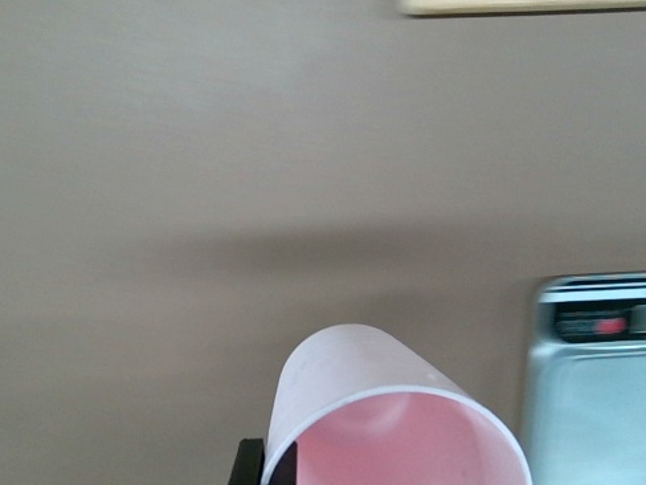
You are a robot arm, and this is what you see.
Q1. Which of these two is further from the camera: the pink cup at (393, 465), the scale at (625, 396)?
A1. The more distant is the scale.

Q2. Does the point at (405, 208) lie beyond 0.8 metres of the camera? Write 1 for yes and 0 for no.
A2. 0

